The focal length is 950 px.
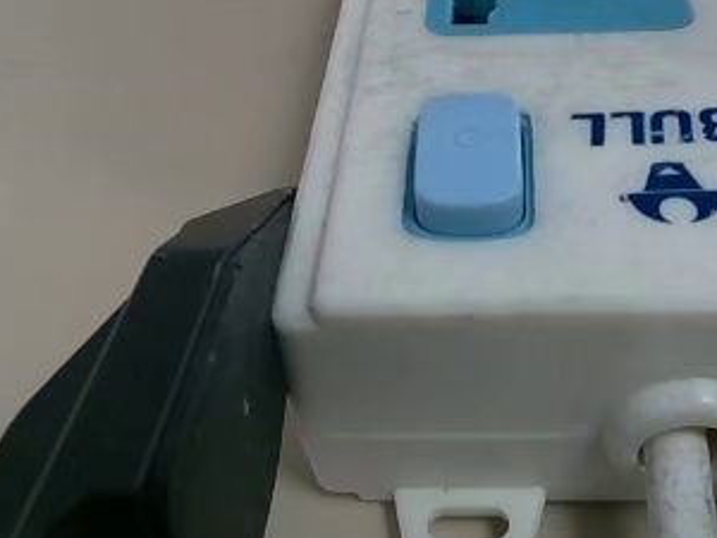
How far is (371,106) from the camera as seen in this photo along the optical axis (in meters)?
0.105

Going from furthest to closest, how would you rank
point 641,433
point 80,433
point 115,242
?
1. point 115,242
2. point 641,433
3. point 80,433

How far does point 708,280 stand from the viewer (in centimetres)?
8.2

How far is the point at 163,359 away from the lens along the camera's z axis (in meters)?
0.071

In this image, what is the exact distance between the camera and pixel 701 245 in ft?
0.278

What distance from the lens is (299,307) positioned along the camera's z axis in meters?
0.089

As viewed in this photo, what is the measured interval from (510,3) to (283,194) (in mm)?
41

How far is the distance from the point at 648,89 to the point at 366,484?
5.3 cm

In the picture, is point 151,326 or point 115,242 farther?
point 115,242

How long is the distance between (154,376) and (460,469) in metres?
0.043

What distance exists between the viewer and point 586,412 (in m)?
0.093

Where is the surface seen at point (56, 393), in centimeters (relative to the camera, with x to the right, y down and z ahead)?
(-2.1, 0.9, 7.0)

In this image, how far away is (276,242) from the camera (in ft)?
0.304

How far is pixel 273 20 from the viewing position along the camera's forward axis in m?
0.173

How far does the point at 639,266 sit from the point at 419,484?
36 millimetres

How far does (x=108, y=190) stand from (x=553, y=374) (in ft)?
0.270

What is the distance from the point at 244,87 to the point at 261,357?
0.084 meters

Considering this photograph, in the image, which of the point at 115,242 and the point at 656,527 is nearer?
the point at 656,527

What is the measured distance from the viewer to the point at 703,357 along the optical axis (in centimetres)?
8.5

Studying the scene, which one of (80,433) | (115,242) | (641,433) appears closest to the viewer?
(80,433)

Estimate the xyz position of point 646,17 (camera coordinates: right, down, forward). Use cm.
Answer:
(3.5, -3.1, 11.0)

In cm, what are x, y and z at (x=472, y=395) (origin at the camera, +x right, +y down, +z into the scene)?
(1.1, 1.2, 9.2)

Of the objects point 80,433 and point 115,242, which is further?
point 115,242
